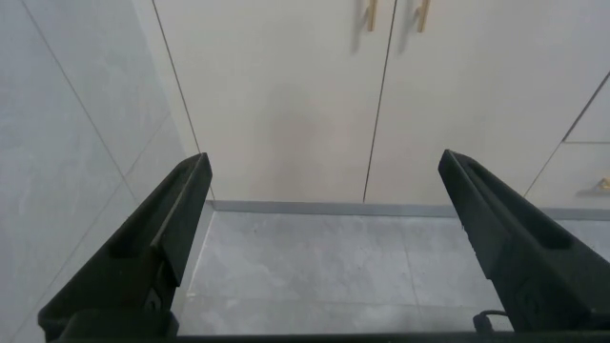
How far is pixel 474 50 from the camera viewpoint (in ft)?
1.564

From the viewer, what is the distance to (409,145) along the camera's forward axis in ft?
1.943

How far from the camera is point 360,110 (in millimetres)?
547

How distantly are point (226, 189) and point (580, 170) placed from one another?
0.732 metres

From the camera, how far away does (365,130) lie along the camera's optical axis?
57.2 centimetres

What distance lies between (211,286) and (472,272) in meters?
0.622

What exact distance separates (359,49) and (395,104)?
117mm

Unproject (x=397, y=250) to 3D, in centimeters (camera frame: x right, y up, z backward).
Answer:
(23.6, -18.9, -78.7)

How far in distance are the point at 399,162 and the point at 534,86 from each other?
25.1 centimetres

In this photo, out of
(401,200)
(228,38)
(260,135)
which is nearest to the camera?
(228,38)

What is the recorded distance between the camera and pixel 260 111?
55.6cm

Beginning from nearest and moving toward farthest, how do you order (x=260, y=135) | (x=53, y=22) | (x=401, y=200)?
(x=53, y=22) < (x=260, y=135) < (x=401, y=200)

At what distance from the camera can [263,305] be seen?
2.268 ft

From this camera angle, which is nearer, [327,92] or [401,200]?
[327,92]

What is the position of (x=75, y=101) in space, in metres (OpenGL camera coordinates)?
(-0.273, 0.088, -0.368)

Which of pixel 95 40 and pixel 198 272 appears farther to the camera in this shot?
pixel 198 272

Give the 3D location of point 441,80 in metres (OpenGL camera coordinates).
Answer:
(0.225, 0.156, -0.509)

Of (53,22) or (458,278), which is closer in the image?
(53,22)

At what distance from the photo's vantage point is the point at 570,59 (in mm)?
484

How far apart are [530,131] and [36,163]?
741mm

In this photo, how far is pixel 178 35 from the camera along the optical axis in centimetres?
47.6

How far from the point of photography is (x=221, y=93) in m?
0.536

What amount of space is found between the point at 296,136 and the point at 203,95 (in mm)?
180
